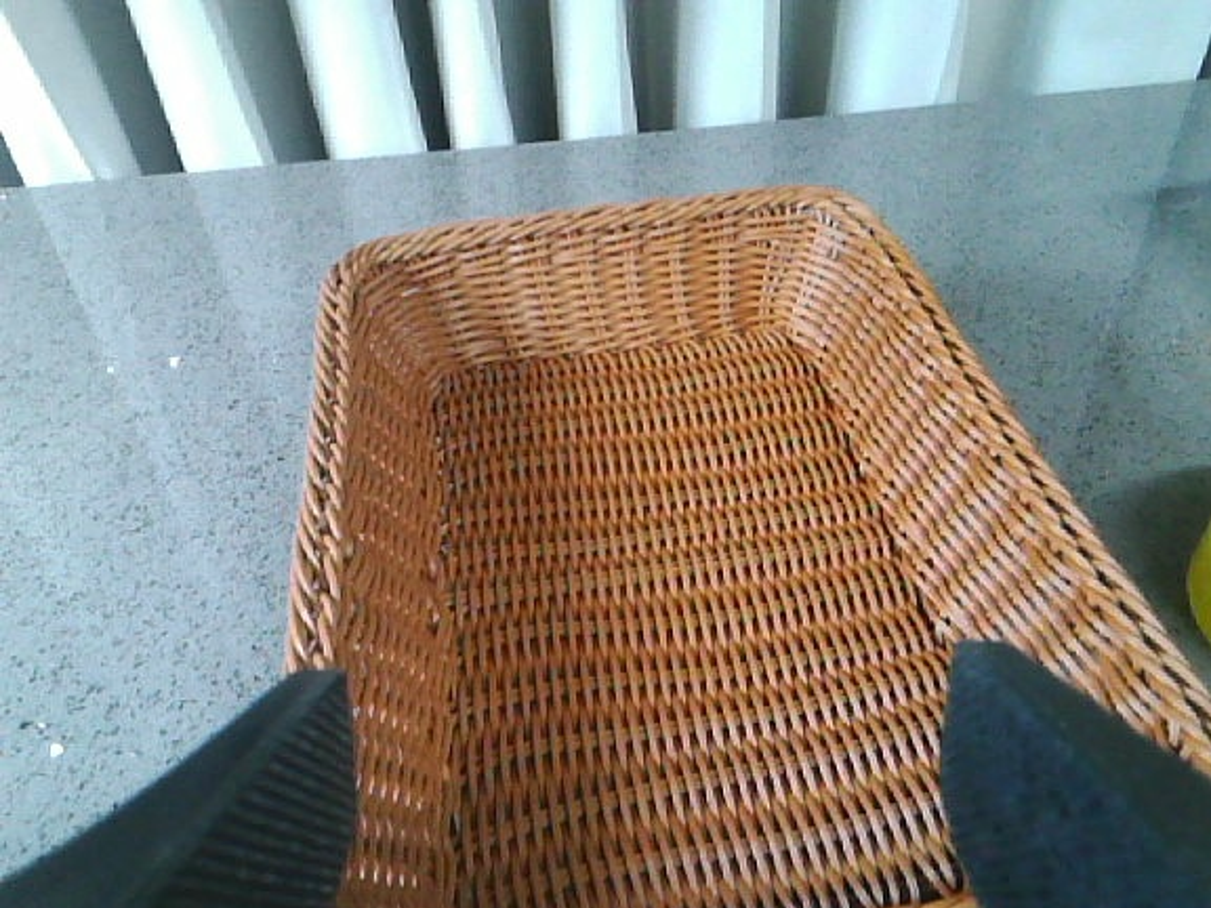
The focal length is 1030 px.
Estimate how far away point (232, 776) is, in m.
0.086
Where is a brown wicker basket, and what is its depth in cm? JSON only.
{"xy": [675, 484], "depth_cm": 41.0}
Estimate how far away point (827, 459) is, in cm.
42.0
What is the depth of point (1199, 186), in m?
0.615
